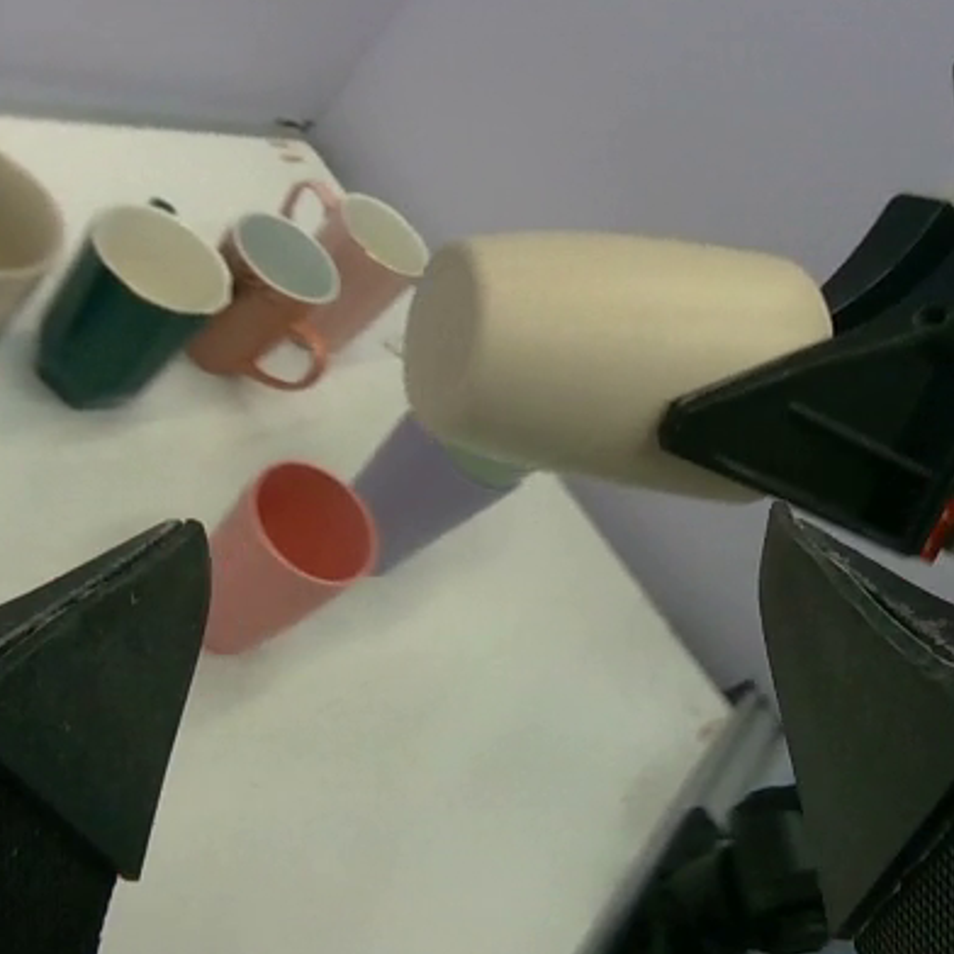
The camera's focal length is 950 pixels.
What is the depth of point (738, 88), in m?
0.820
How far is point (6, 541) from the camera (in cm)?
49.3
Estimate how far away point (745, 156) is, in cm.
82.9
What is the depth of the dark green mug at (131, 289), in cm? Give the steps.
True size ≈ 12.4 cm
Edges: (41, 380), (189, 232)
Size in the image = √((189 - 41)² + (380 - 232)²) = 209 px
Depth = focal length · true size / size in the image = 950 · 12.4 / 209 = 56.4 cm
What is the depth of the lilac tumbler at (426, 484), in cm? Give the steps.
True size ≈ 7.4 cm
Edges: (392, 431), (454, 528)
Size in the image = √((454 - 392)² + (528 - 431)²) = 115 px
Depth = focal length · true size / size in the image = 950 · 7.4 / 115 = 61.1 cm
